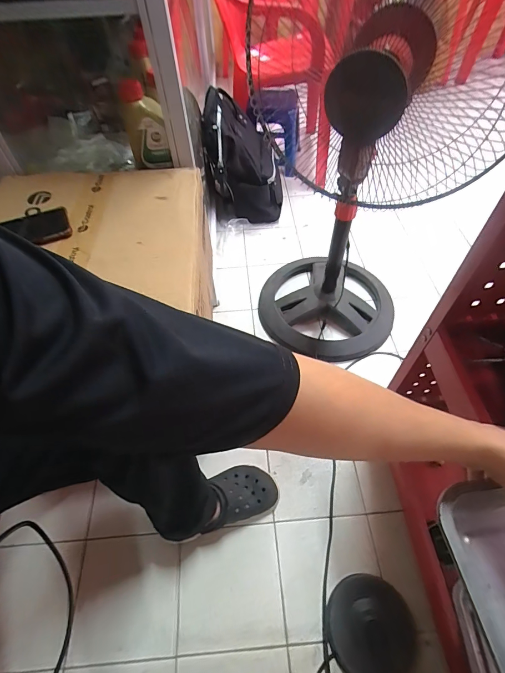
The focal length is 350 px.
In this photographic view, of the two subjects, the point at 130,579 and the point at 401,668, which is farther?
the point at 130,579

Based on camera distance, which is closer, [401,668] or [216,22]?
[401,668]

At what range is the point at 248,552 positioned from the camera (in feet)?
2.324

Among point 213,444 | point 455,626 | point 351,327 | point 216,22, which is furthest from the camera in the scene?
point 216,22

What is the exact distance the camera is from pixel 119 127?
855 mm

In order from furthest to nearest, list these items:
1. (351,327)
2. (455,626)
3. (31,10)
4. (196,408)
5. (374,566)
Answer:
(351,327), (374,566), (455,626), (31,10), (196,408)

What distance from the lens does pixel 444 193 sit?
0.602 meters

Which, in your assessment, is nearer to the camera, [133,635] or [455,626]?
[455,626]

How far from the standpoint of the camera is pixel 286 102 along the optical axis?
4.506 feet

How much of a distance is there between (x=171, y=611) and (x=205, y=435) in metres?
0.659

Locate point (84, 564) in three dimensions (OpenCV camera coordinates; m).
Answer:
(-0.346, 0.470, 0.720)

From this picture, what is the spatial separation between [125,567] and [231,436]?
2.223 feet

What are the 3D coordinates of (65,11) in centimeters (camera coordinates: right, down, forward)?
(-25.9, -44.9, 48.2)

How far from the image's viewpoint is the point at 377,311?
106.8cm

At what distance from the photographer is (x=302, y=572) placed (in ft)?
2.312

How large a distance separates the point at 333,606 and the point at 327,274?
780 millimetres

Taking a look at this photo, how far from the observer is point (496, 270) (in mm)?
475

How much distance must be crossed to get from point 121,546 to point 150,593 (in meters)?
0.109

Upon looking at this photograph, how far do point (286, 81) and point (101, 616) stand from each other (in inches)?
65.88

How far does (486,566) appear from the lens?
0.351m

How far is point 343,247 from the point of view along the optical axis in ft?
3.078

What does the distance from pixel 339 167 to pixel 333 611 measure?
0.892 metres

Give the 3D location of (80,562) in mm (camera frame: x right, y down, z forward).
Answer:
(-358, 471, 724)
